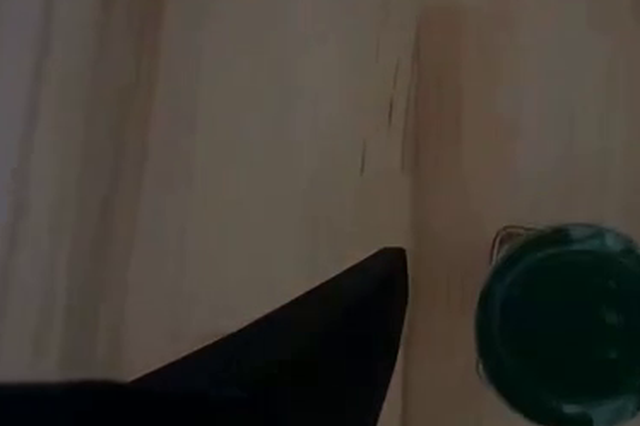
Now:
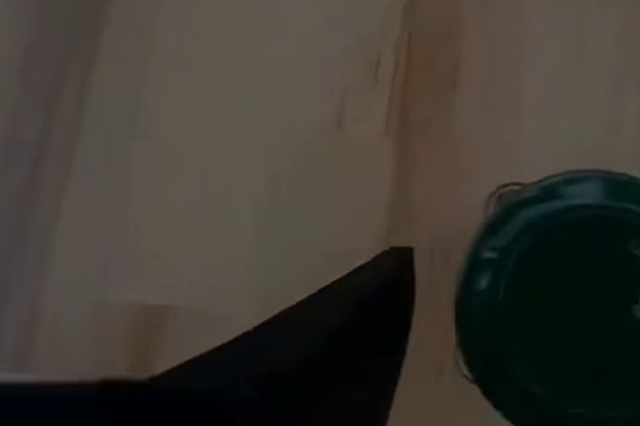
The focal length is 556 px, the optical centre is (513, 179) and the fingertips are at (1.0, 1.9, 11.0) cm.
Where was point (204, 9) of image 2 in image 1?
[239, 67]
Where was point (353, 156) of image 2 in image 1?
[376, 187]
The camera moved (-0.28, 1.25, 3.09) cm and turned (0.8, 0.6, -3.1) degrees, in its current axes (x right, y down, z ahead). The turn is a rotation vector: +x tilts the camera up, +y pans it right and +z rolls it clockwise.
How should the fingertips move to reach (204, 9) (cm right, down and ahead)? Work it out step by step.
Same point in image 1: (239, 67)
Lens distortion: small
Without the rotation = (239, 67) rotated by (-0.8, -0.6, 3.1) degrees = (239, 60)
Shift in y = 60 - 9 = 51 px
Pixels from centre = 60 - 179 = -119 px
Depth = (focal length * move down - pixels from centre * move ahead) / shift = (556 * 1.25 - (-119) * 3.09) / 51 = (695 - (-367.71)) / 51 = 1062.71 / 51 = 20.8 cm
Right of the camera = (x - centre x) * depth / focal length = (204 - 513) * 20.8 / 556 = -11.6 cm
Down from the camera = (y - centre y) * depth / focal length = (9 - 179) * 20.8 / 556 = -6.4 cm
From the fingertips = (right, down, depth) - fingertips = (-11.6, -6.4, 20.8) - (1.0, 1.9, 11.0) = (-12.6, -8.3, 9.8) cm
Between the fingers? no
